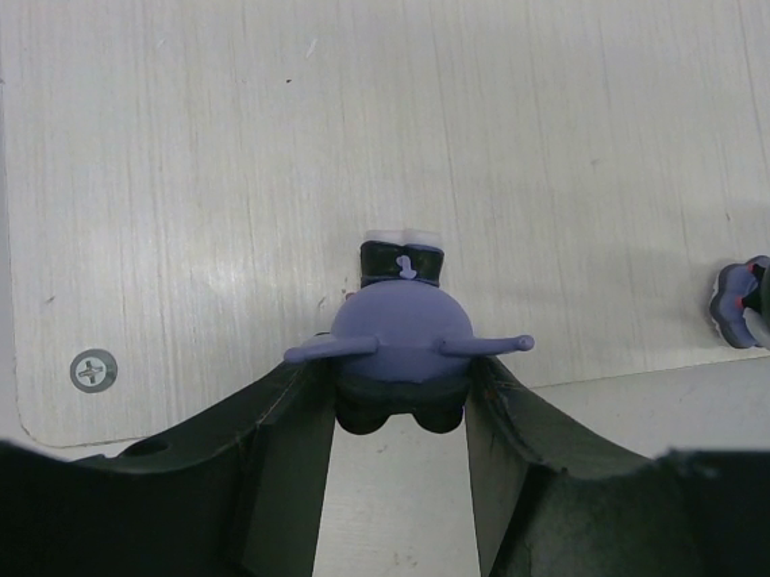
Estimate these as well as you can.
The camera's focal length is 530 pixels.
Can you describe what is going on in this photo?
A dark two-fingered gripper reaches in from the bottom of the view and is positioned around a small purple and black toy-like figure. The figure is over a pale, brushed-looking panel with a screw in one corner. Part of another small purple and dark object shows at the right edge.
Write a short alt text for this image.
Gripper fingers around a small purple figure
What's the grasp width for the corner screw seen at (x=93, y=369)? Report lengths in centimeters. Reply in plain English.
About 1.2 centimeters.
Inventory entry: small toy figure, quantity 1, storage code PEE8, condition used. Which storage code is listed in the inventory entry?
PEE8
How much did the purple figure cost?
The photo can't tell us its price.
